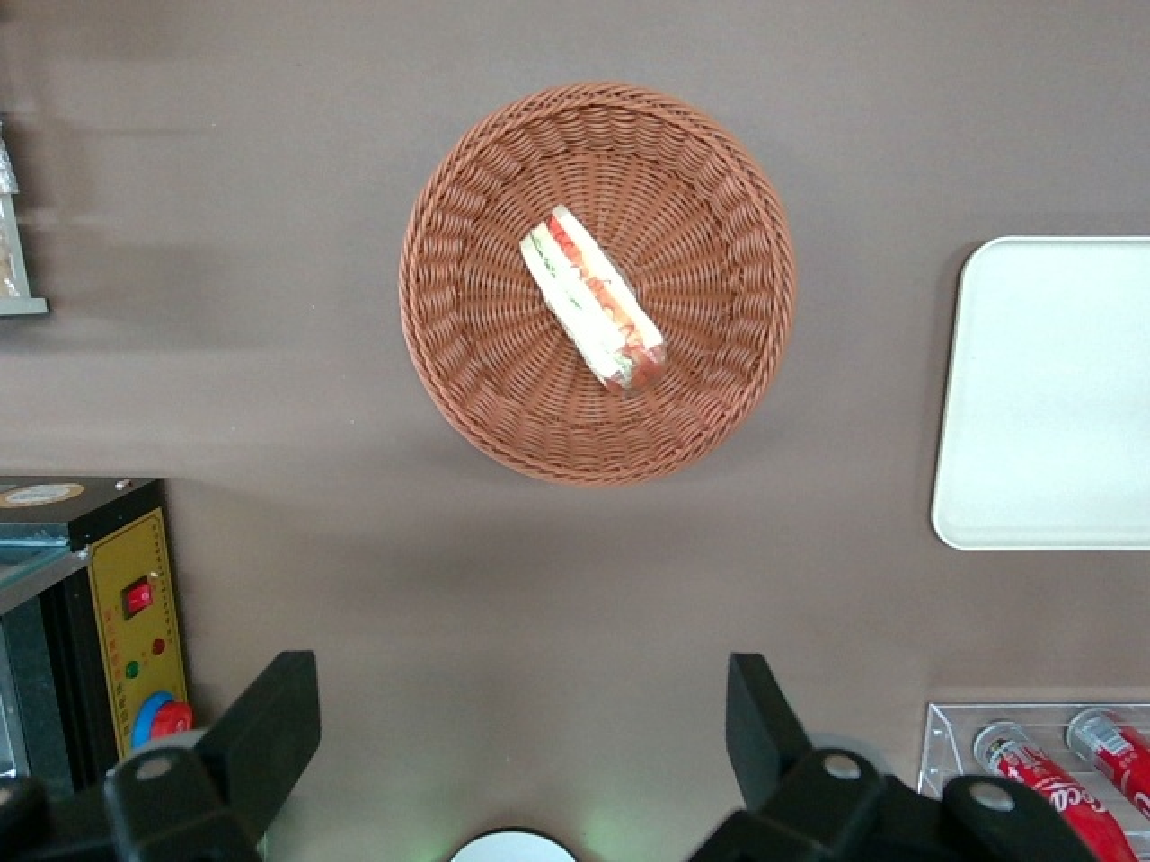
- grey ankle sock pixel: can't see any grey ankle sock
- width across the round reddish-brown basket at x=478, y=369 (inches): 11.5
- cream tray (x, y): x=1061, y=394
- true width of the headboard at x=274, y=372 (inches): not in frame
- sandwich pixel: x=595, y=304
